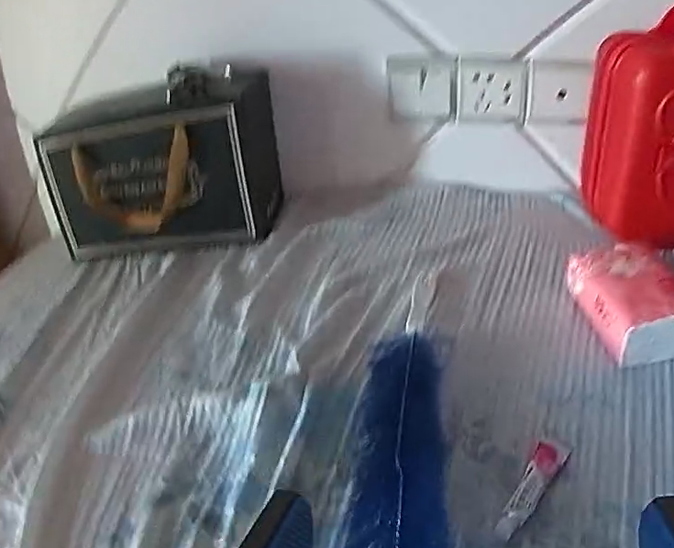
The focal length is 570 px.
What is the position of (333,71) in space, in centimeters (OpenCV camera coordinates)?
(-1.3, -24.3, 65.2)

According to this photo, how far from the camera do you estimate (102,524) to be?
0.374 metres

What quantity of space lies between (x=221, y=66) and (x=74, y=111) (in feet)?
0.660

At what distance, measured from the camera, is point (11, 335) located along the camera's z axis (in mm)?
591

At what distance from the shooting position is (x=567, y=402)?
410mm

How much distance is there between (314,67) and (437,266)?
11.26 inches

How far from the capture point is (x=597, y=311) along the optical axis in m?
0.452

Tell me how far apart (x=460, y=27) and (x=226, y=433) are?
0.497 meters

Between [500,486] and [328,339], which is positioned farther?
[328,339]

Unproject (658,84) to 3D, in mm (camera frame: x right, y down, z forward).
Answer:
(288, -189, 449)

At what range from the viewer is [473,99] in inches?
25.32

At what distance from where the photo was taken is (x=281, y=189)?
0.735 m

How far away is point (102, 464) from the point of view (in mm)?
423

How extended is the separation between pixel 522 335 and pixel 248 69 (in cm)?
44.9

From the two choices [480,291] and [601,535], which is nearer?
[601,535]

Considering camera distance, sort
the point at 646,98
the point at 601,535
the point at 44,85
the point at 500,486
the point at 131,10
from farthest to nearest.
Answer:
the point at 44,85, the point at 131,10, the point at 646,98, the point at 500,486, the point at 601,535

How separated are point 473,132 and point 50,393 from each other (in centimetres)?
55.9

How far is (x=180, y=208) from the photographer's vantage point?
640 mm

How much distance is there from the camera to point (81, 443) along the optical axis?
0.444m

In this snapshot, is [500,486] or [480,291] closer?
[500,486]

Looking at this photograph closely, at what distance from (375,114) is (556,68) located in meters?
0.223

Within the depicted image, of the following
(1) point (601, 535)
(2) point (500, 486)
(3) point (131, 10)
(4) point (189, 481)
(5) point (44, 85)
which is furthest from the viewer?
(5) point (44, 85)

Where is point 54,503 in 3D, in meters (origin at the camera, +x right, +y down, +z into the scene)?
(-0.241, 0.171, 0.394)
